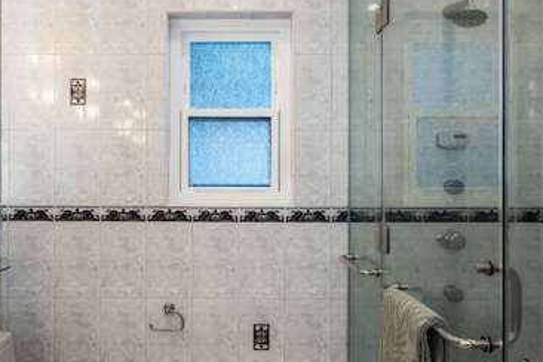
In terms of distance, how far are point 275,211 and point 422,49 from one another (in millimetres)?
972

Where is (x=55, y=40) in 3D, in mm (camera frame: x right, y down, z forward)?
(-956, -620, 1974)

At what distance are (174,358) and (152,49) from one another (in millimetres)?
1360

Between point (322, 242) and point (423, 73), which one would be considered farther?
point (322, 242)

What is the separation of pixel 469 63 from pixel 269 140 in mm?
1150

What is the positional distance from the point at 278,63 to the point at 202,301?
1134mm

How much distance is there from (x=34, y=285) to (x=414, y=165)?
65.5 inches

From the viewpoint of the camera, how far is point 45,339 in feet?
6.48

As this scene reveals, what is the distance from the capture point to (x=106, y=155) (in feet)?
6.51

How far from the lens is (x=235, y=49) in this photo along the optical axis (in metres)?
2.14

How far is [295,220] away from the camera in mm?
2047

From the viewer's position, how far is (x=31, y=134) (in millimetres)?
1976

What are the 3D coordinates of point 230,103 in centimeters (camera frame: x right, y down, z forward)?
(-19, -36, 213)

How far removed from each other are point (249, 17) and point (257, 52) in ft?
0.53

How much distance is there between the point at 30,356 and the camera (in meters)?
1.97

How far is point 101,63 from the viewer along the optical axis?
1.98 meters

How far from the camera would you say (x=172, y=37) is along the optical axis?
2.10 m

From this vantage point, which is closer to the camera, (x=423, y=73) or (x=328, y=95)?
(x=423, y=73)

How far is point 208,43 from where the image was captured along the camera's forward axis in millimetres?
2136

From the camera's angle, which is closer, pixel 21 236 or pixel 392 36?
pixel 392 36

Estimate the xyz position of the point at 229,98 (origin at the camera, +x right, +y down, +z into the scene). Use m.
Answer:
(-0.20, -0.38, 2.13)
